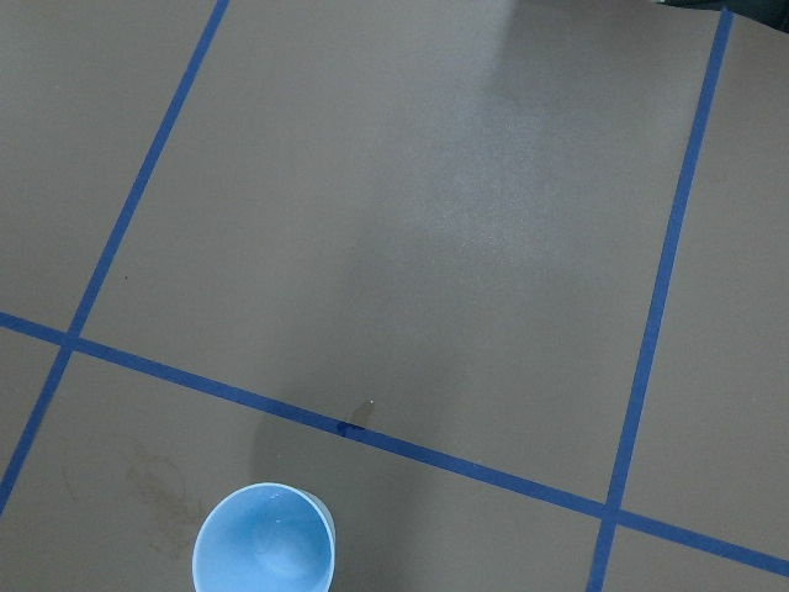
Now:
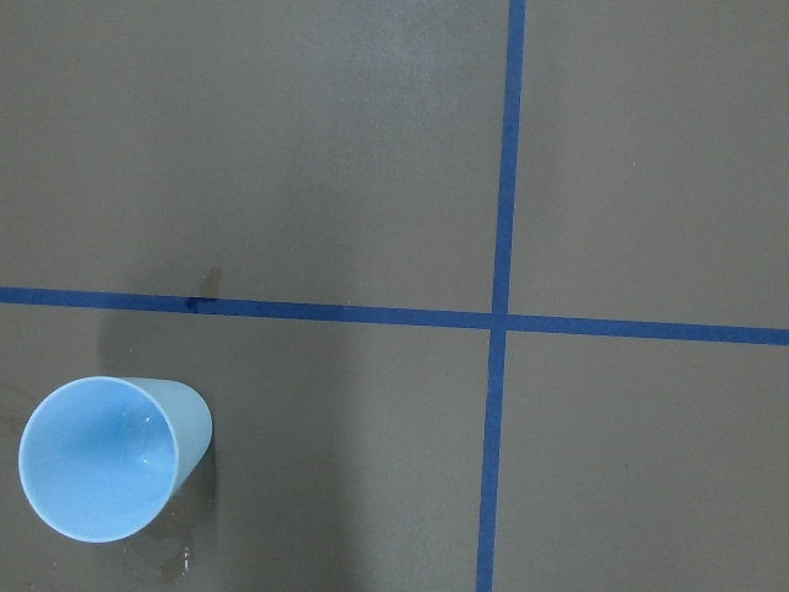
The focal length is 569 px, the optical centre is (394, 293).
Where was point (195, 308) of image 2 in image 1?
[344, 432]
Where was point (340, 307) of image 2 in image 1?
[470, 464]
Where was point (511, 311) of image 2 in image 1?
[623, 507]
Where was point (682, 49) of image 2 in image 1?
out of view
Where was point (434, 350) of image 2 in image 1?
[547, 526]
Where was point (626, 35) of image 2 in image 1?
[761, 288]
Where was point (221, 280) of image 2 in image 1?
[372, 413]
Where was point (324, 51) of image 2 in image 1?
[502, 244]
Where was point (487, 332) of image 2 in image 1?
[598, 521]
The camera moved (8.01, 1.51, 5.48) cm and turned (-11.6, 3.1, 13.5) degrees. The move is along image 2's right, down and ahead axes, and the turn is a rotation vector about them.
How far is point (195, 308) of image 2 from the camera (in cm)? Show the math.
Same point in image 1: (344, 432)
Lens distortion: small
Without the rotation = (344, 432) rotated by (11.6, -3.1, -13.5) degrees = (335, 327)
Shift in x = 335 − 195 = 140 px
Pixels from centre = 335 − 394 = -59 px
Depth = (focal length × move right − pixels from centre × move ahead) ÷ shift = (569 × 8.01 − (-59) × 5.48) ÷ 140 = (4557.69 − (-323.32)) ÷ 140 = 4881.01 ÷ 140 = 34.9 cm
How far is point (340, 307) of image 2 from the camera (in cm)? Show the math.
Same point in image 1: (470, 464)
Lens distortion: small
Without the rotation = (470, 464) rotated by (11.6, -3.1, -13.5) degrees = (460, 327)
Shift in x = 460 − 340 = 120 px
Pixels from centre = 460 − 394 = 66 px
Depth = (focal length × move right − pixels from centre × move ahead) ÷ shift = (569 × 8.01 − 66 × 5.48) ÷ 120 = (4557.69 − 361.68) ÷ 120 = 4196.01 ÷ 120 = 35.0 cm
